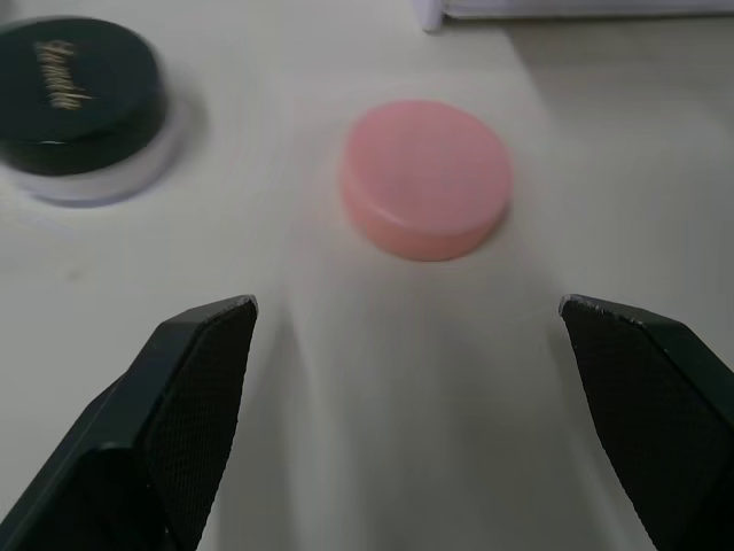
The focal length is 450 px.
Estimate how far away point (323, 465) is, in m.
0.107
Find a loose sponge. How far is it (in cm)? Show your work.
Position in the image: (428, 179)
Opposite edges: (340, 180), (513, 180)
Apparent span = 513 - 340 = 173 px
Real span ~ 5.2 cm
Distance from the camera = focal length * real span / apparent span = 450 * 5.2 / 173 = 13.5 cm
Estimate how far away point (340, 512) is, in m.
0.102
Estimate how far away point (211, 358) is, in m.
0.075
